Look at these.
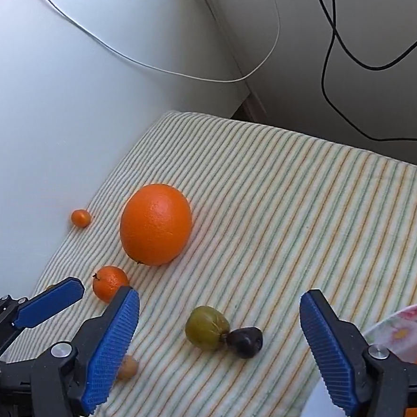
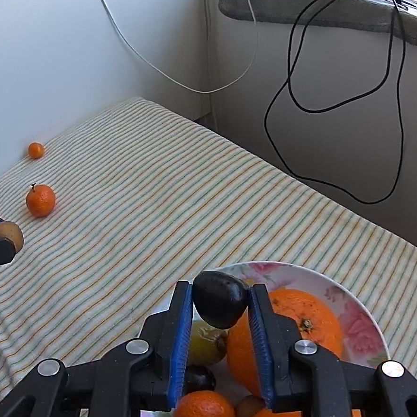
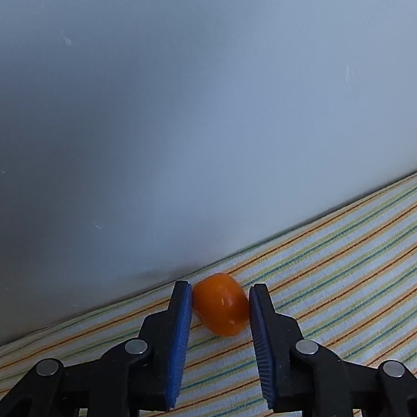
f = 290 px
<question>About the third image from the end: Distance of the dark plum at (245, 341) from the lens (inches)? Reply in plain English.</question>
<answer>From the lens, the dark plum at (245, 341) is about 7in away.</answer>
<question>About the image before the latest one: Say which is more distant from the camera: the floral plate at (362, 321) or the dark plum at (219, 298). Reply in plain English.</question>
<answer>Between the floral plate at (362, 321) and the dark plum at (219, 298), the one lying at greater depth is the floral plate.</answer>
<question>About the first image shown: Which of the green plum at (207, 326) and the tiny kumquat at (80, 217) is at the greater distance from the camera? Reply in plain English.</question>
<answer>Depth comparison of the green plum at (207, 326) and the tiny kumquat at (80, 217): the farther is the tiny kumquat.</answer>
